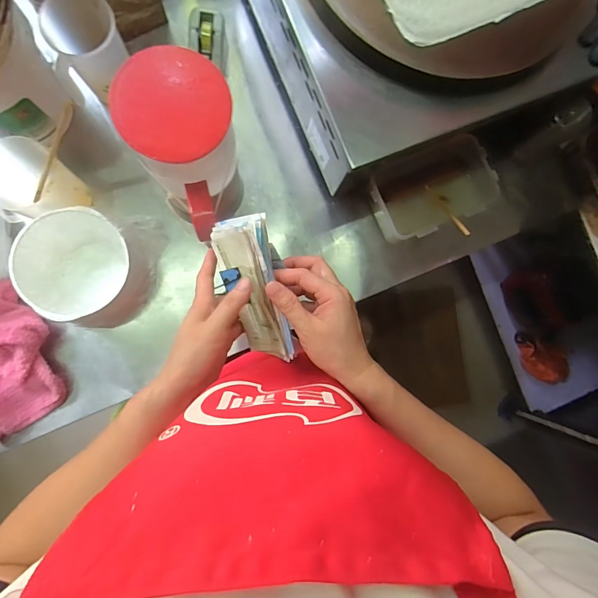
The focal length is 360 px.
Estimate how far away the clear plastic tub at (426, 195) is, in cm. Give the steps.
Opposite edges: (375, 220), (497, 174)
Actual span: about 21.5 cm
Span in the image = sqrt((497 - 375)^2 + (220 - 174)^2) = 130 px
Depth = focal length * actual span / span in the image = 360 * 21.5 / 130 = 59.5 cm
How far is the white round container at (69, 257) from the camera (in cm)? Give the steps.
Opposite edges: (8, 264), (129, 264)
Actual span: about 17.7 cm
Span in the image = 129 - 8 = 121 px
Depth = focal length * actual span / span in the image = 360 * 17.7 / 121 = 52.7 cm
